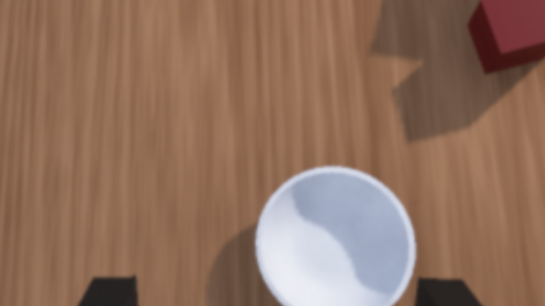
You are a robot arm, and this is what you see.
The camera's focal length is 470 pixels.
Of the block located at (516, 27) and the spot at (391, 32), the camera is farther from the spot at (391, 32).
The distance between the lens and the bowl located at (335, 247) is 28 centimetres.
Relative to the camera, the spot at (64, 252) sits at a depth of 31 centimetres.
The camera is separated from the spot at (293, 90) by 30 centimetres.
